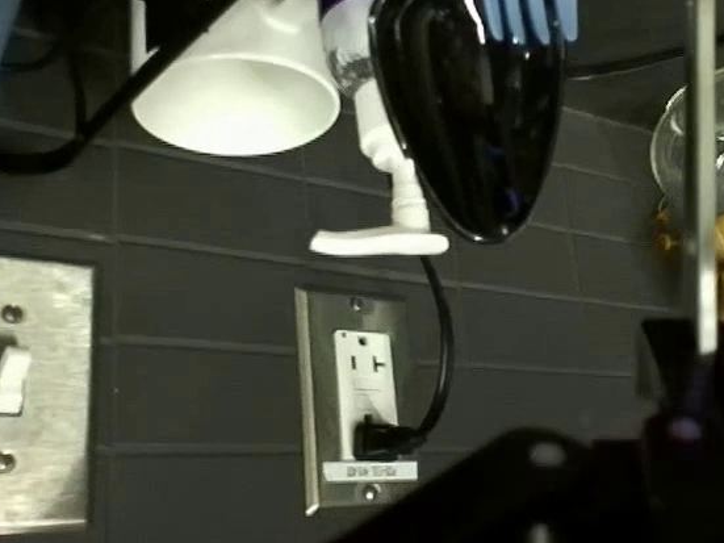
**Distance, the glossy black spoon located at (x=468, y=103) to point (x=287, y=282)?**
About 0.234 m

**So how far away from us is the glossy black spoon located at (x=468, y=103) in this picture?**
About 0.273 m

**depth check: point (x=302, y=191) beyond point (x=175, y=424)? Write 1 for yes and 0 for no.**
1

**distance from camera to point (x=287, y=282)?**
About 0.491 m

**Nearer to camera: point (x=30, y=317), or point (x=639, y=203)?**
Point (x=30, y=317)

